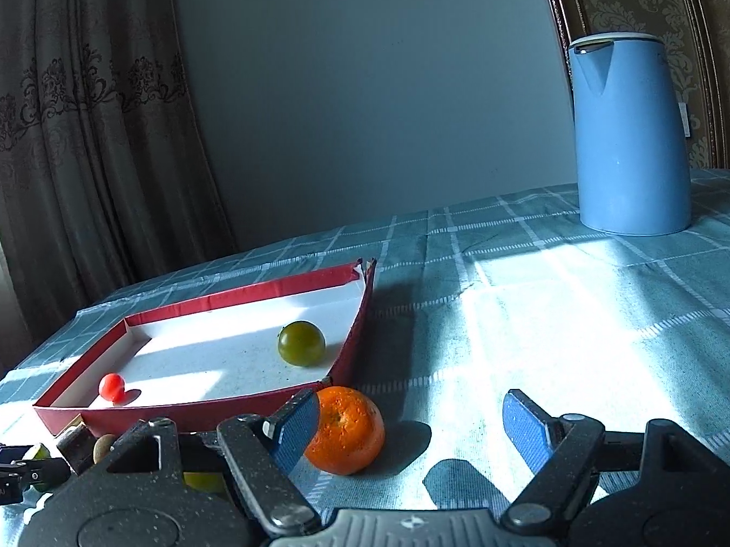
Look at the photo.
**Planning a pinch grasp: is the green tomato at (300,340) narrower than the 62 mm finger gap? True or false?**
true

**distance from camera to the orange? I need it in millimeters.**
about 181 mm

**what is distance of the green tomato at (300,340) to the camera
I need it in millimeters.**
about 286 mm

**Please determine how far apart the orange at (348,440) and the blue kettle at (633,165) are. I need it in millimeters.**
about 397 mm

